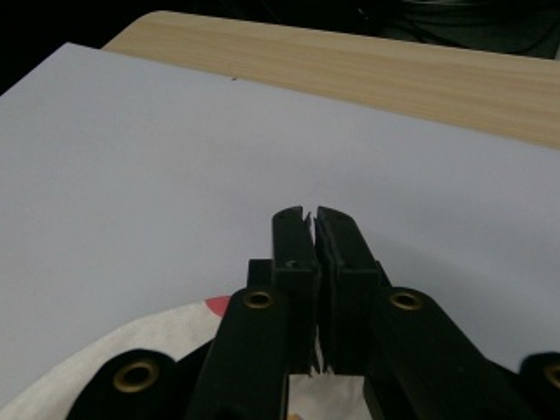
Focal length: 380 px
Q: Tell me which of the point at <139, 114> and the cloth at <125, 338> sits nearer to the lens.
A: the cloth at <125, 338>
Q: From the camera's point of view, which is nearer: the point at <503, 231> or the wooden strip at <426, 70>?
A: the point at <503, 231>
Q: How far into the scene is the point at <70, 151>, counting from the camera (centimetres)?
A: 25.5 cm
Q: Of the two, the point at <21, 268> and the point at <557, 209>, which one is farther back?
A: the point at <21, 268>
